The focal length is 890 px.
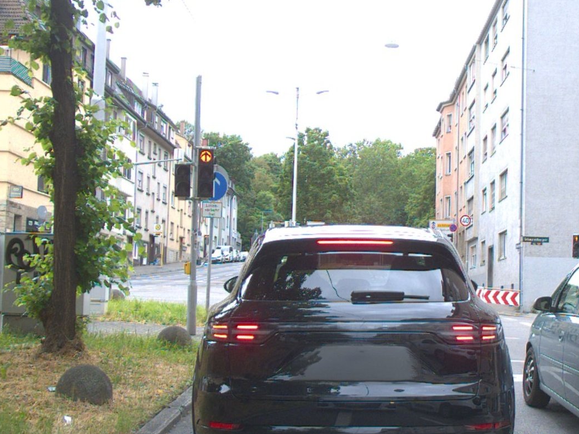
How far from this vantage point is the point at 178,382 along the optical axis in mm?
9521

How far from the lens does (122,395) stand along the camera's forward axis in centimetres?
851

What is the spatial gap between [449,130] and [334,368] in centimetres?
6155

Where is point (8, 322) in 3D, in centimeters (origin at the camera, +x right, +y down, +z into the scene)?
(-386, 139, 1264)

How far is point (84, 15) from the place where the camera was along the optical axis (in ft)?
32.9

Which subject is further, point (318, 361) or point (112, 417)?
point (112, 417)

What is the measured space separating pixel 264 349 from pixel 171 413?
3278 millimetres

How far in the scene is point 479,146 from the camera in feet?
164

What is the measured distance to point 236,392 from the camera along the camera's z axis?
16.1 feet

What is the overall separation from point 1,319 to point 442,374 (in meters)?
9.43

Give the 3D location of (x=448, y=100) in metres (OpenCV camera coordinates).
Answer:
(11.56, -8.04, 64.34)

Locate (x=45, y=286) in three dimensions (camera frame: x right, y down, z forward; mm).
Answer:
(-2710, 739, 10204)

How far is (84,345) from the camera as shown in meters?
10.2

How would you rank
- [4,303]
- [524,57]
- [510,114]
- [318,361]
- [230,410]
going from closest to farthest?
[318,361]
[230,410]
[4,303]
[524,57]
[510,114]

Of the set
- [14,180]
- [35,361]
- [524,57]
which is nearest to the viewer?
[35,361]

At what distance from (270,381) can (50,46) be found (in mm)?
6213

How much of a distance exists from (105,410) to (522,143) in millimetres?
31131

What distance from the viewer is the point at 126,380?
9.33 metres

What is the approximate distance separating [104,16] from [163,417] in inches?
176

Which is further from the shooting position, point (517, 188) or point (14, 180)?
point (14, 180)

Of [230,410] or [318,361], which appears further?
[230,410]

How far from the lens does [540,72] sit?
3608cm

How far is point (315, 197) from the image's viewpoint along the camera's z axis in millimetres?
61667
